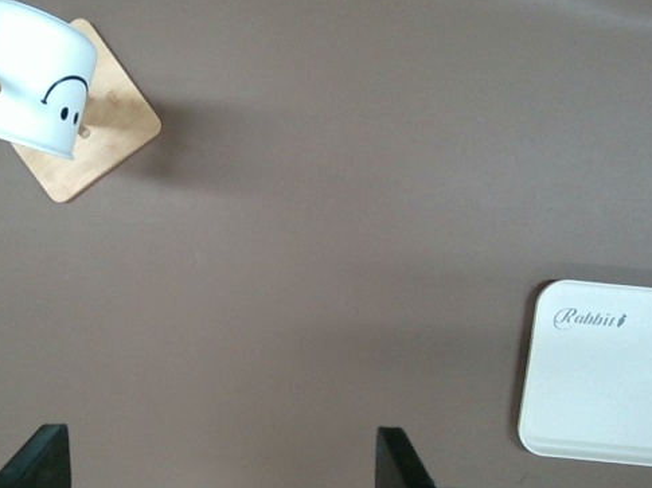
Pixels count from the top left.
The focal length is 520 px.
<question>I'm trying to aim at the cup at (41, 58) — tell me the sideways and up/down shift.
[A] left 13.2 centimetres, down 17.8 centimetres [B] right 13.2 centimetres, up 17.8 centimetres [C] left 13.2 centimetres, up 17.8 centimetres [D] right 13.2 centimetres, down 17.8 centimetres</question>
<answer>C</answer>
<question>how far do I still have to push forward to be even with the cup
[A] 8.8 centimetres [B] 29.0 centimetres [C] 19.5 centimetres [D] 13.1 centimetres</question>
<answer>C</answer>
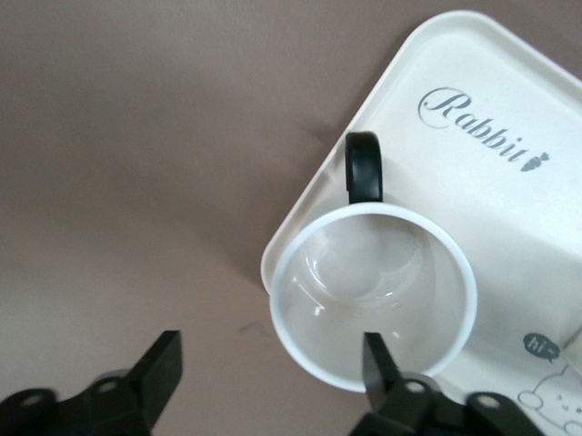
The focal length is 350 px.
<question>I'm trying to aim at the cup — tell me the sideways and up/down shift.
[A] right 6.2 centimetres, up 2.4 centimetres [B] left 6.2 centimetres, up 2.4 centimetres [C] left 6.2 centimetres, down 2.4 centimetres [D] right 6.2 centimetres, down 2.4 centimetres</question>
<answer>A</answer>
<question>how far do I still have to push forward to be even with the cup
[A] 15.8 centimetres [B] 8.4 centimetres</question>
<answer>B</answer>
